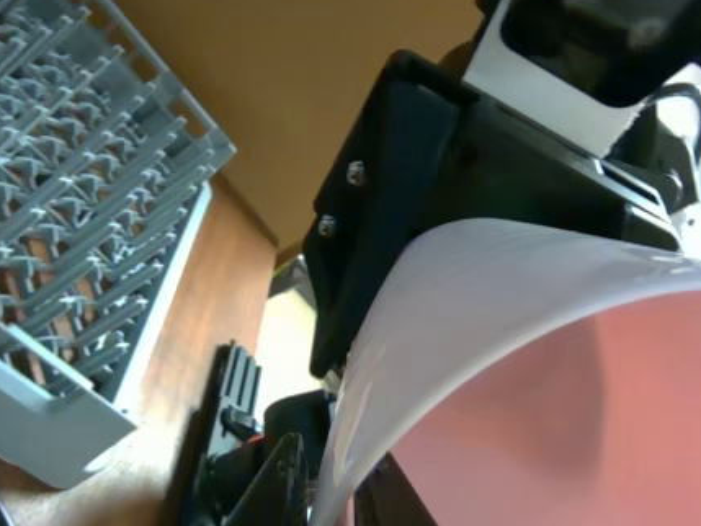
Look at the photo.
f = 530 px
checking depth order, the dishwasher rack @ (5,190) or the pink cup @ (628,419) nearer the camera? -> pink cup
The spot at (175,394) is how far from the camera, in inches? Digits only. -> 21.9
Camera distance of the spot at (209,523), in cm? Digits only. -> 47.5
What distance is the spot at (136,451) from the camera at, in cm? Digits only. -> 47.4
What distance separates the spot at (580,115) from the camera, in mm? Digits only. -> 157
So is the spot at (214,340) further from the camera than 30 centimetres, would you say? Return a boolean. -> True
